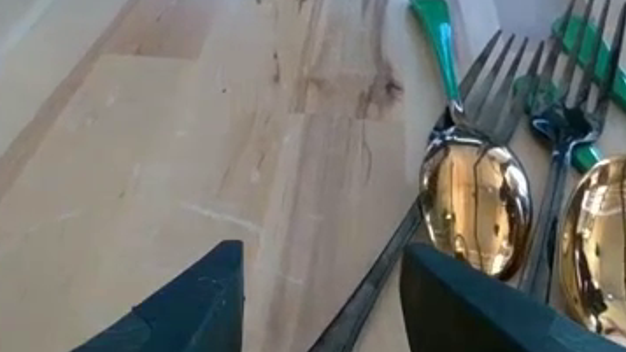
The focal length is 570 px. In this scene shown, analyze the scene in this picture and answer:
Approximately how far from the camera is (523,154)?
0.206 m

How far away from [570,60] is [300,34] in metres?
0.114

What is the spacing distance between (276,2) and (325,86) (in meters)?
0.075

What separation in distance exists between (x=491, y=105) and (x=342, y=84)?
0.058 m

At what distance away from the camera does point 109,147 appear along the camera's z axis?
201mm

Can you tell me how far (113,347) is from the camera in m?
0.063

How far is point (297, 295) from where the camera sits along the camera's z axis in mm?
159

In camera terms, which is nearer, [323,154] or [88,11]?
[323,154]

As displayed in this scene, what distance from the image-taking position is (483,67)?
0.801 ft

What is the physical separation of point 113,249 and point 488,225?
0.364 feet

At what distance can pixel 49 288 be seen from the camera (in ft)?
0.512

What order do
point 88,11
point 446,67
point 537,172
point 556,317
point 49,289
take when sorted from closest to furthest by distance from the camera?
point 556,317 → point 49,289 → point 537,172 → point 446,67 → point 88,11

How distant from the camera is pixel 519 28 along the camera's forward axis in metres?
0.269

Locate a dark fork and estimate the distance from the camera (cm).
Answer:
(346, 328), 15.2 cm

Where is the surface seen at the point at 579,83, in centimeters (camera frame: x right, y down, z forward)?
(10.4, -3.7, 23.2)

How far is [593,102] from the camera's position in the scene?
223mm

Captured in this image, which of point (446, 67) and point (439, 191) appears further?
point (446, 67)

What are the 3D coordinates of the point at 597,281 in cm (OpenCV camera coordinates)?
(7.1, 2.6, 14.9)
